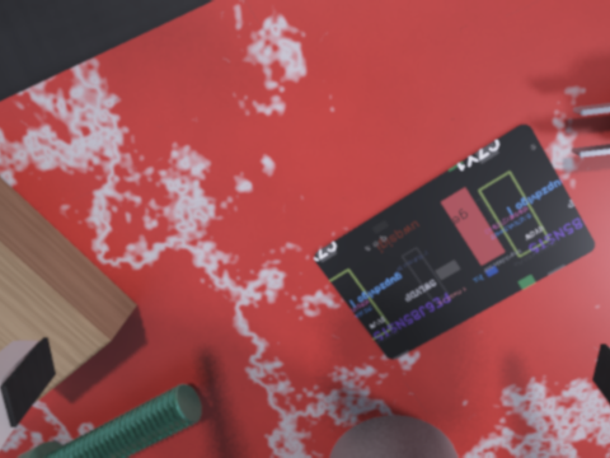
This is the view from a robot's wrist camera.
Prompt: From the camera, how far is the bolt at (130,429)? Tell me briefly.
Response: Looks like 20.3 cm.

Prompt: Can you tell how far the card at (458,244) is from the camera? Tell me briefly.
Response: Looks like 18.7 cm.

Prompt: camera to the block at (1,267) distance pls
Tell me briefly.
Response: I'd say 17.2 cm.

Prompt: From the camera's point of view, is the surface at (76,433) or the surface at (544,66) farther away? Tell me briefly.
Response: It's the surface at (76,433).

